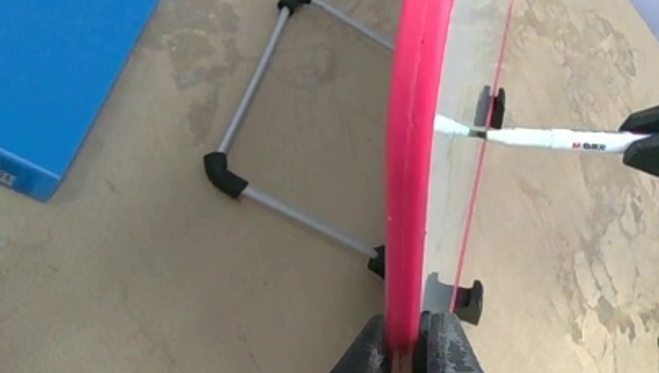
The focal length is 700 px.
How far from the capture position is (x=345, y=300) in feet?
1.231

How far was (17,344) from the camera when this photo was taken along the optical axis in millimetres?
285

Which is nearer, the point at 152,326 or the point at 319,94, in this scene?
the point at 152,326

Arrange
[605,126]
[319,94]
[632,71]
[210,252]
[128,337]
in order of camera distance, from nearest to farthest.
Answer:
[128,337]
[210,252]
[319,94]
[605,126]
[632,71]

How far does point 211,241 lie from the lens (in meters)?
0.346

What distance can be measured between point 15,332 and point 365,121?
0.743 feet

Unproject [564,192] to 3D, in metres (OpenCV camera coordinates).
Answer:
(0.186, 0.004, 0.533)

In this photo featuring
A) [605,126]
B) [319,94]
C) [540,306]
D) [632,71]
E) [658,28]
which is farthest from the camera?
[658,28]

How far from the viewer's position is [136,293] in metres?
0.317

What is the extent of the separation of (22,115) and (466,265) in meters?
0.258

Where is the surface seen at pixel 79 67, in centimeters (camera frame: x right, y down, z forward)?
(-10.5, -5.1, 32.7)

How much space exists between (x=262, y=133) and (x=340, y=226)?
0.065 m

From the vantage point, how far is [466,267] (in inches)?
17.23

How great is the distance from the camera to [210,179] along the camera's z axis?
35.8 centimetres

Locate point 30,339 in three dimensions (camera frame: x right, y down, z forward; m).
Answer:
(-0.111, 0.058, 0.288)

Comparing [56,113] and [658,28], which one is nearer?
[56,113]

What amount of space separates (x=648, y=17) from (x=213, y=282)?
68.6cm

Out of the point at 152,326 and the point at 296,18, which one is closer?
the point at 152,326

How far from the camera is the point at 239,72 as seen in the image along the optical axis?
397 mm

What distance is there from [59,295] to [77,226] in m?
0.031

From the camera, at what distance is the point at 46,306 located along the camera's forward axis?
296 millimetres

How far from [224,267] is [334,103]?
0.434ft

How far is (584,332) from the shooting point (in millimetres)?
476
